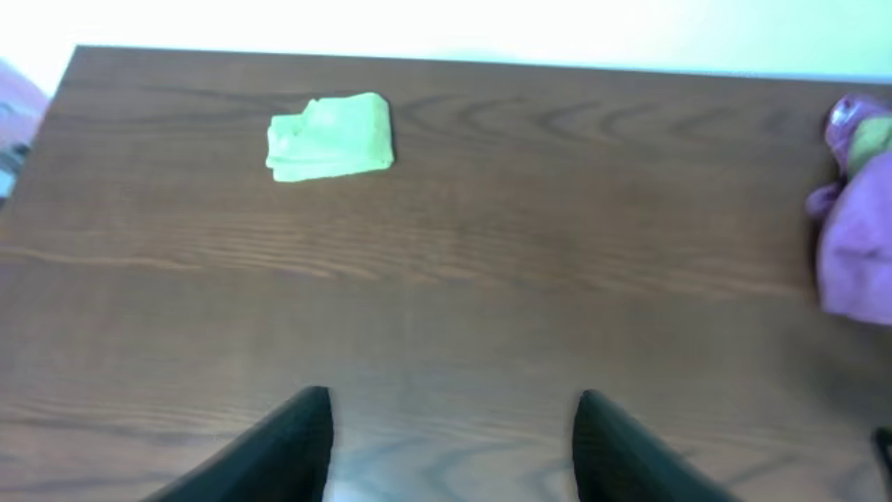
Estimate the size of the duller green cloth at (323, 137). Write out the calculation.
Real size ≈ 16.1 cm
Endpoints: (269, 145), (390, 129)
Size in pixels = √((390 − 269)² + (145 − 129)²) = 122 px
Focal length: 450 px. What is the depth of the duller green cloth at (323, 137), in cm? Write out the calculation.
Distance from the camera = focal length × real size / size in pixels = 450 × 16.1 / 122 = 59.4 cm
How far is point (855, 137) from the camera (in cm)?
61.3
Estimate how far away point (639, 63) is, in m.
0.699
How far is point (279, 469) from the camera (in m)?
0.072
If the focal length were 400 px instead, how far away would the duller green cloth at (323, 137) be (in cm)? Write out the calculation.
Distance from the camera = focal length × real size / size in pixels = 400 × 16.1 / 122 = 52.8 cm
